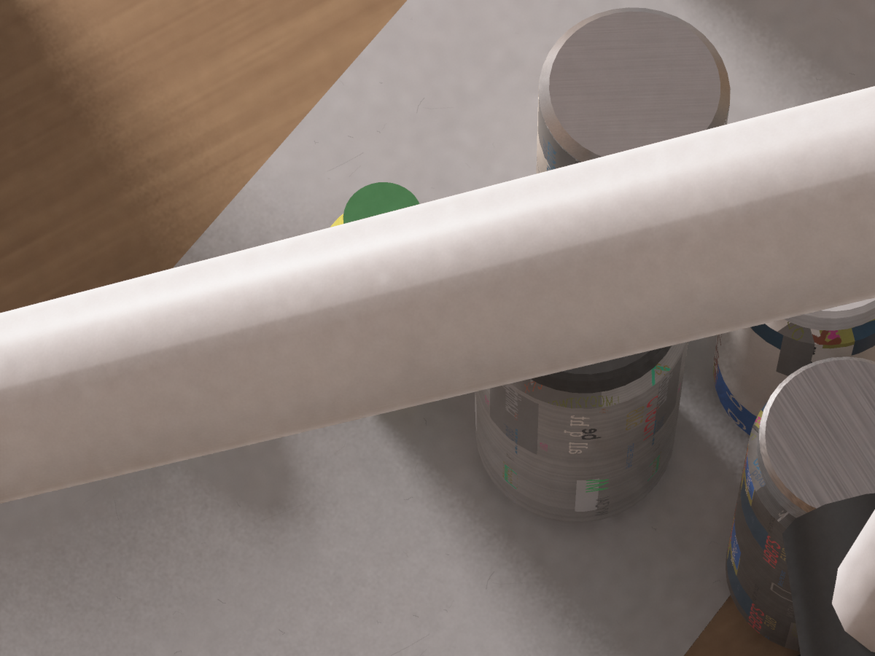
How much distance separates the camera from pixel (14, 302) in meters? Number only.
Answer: 1.30
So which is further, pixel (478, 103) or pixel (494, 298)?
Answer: pixel (478, 103)
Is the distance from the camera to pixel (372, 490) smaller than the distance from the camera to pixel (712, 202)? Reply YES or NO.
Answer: NO
